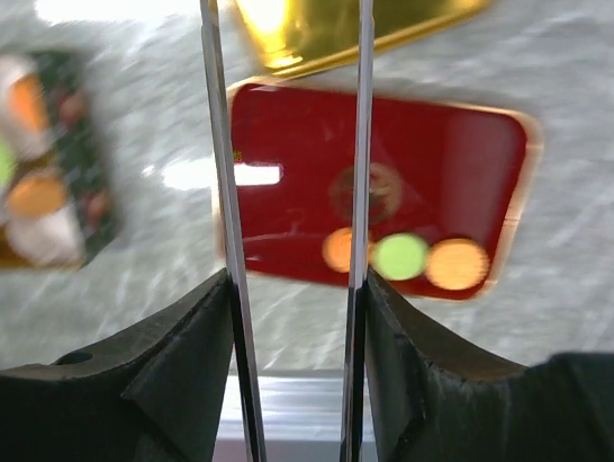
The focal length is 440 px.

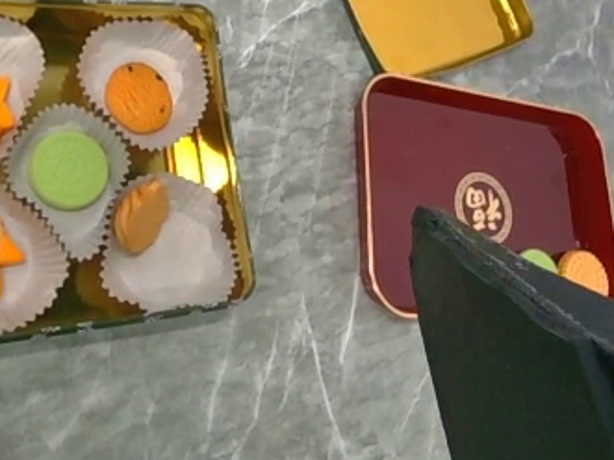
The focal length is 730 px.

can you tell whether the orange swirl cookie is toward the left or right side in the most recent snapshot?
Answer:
left
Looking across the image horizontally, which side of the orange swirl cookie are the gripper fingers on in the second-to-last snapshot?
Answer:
left
